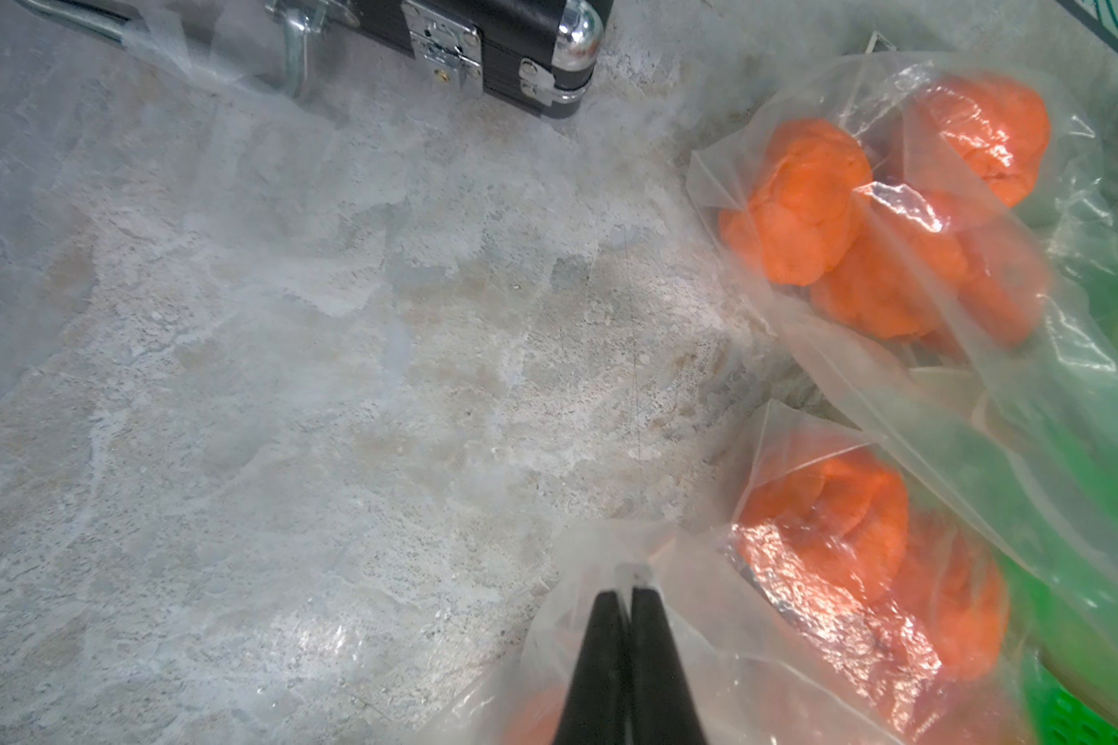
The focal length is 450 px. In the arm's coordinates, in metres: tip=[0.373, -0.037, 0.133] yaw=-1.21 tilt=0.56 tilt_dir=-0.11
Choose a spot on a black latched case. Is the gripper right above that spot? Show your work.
Black latched case: at (494, 7)
Where the gripper would land: (552, 471)
Offset right in the picture ≈ -0.026 m
Offset up in the picture ≈ 0.160 m
Picture right, in the arm's axes = (cos(yaw), sin(yaw)) = (cos(-1.21), sin(-1.21)) = (0.353, -0.936)
Picture up, in the arm's axes = (-sin(yaw), cos(yaw)) = (0.936, 0.353)
Move = offset right × picture right + offset up × picture up = -0.026 × (0.353, -0.936) + 0.160 × (0.936, 0.353) = (0.141, 0.081) m
Target = tip + move = (0.373, -0.037) + (0.141, 0.081) = (0.514, 0.044) m
Length of the move = √(0.141² + 0.081²) = 0.163 m
Lined up (within 0.02 m)? 0.163 ≥ 0.02, so no
